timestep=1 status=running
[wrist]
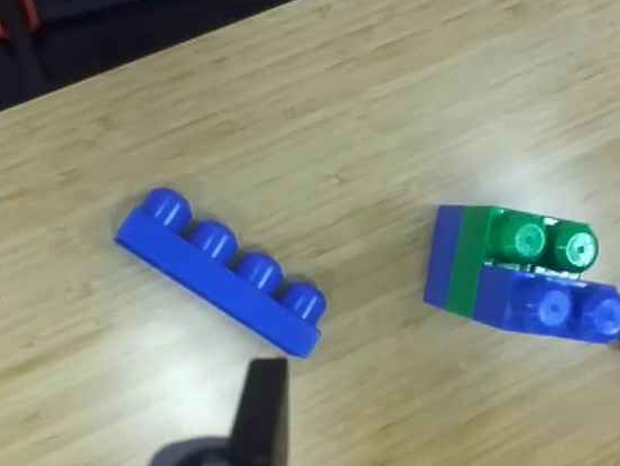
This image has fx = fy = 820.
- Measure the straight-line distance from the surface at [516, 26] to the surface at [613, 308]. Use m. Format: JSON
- {"value_m": 0.201}
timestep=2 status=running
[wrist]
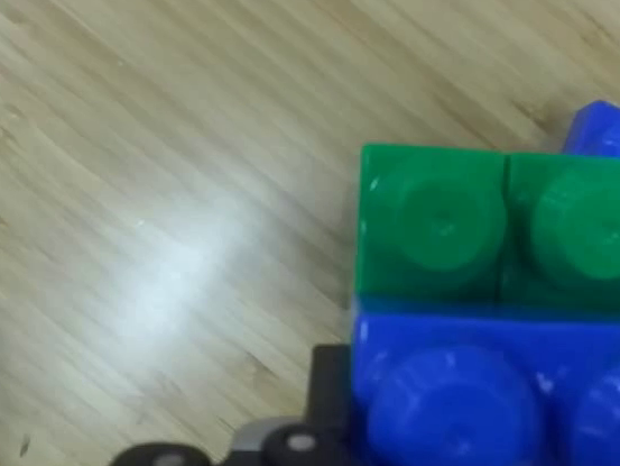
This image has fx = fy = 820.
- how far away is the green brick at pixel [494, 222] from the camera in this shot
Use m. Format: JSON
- {"value_m": 0.161}
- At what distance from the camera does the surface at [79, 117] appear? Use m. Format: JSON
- {"value_m": 0.281}
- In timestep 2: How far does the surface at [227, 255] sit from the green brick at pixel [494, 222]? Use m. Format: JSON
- {"value_m": 0.135}
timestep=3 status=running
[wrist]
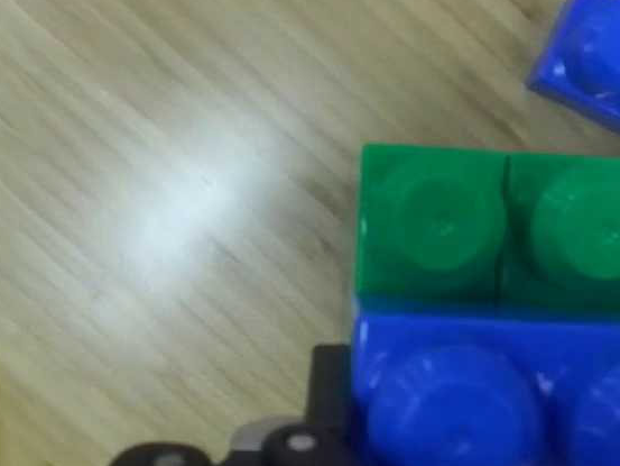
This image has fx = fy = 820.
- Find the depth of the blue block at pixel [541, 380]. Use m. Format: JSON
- {"value_m": 0.137}
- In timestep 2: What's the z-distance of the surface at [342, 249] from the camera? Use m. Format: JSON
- {"value_m": 0.279}
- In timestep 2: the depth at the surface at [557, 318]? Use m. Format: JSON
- {"value_m": 0.148}
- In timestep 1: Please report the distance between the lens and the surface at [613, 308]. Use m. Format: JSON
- {"value_m": 0.418}
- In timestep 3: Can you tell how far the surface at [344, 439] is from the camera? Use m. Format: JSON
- {"value_m": 0.126}
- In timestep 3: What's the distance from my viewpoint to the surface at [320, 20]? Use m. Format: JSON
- {"value_m": 0.269}
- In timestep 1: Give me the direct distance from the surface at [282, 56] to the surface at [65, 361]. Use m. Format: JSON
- {"value_m": 0.218}
